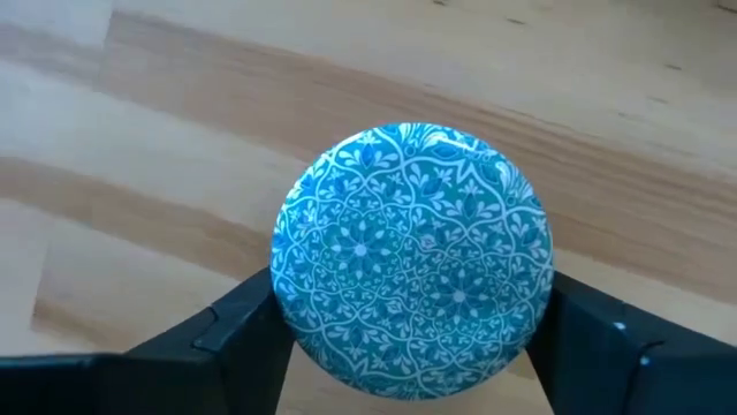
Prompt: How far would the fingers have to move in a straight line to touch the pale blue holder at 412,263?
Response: 0.034 m

